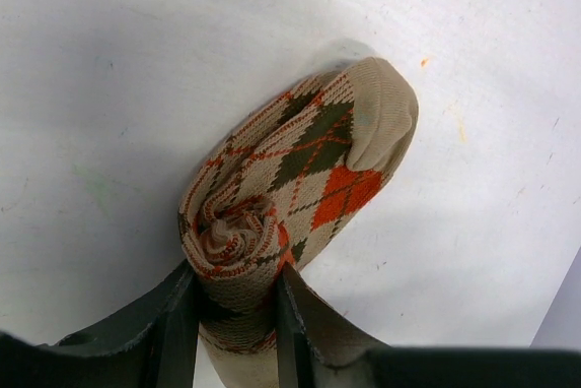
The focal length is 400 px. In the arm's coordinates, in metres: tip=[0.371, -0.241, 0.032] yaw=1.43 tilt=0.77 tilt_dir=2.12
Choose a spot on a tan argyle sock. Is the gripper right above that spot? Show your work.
Tan argyle sock: pixel (311, 156)
Going straight down, the gripper lands at: (208, 244)
Offset right in the picture ≈ 0.039 m
Offset up in the picture ≈ 0.035 m
Picture right, in the arm's axes = (cos(yaw), sin(yaw)) = (cos(1.43), sin(1.43)) = (0.140, 0.990)
Picture up, in the arm's axes = (-sin(yaw), cos(yaw)) = (-0.990, 0.140)
Move = offset right · picture right + offset up · picture up = 0.039 · (0.140, 0.990) + 0.035 · (-0.990, 0.140) = (-0.029, 0.044) m
Target = tip + move = (0.371, -0.241) + (-0.029, 0.044) = (0.342, -0.197) m
Length of the move = √((-0.029)² + 0.044²) = 0.053 m
Lined up (within 0.02 m)? 0.053 ≥ 0.02, so no
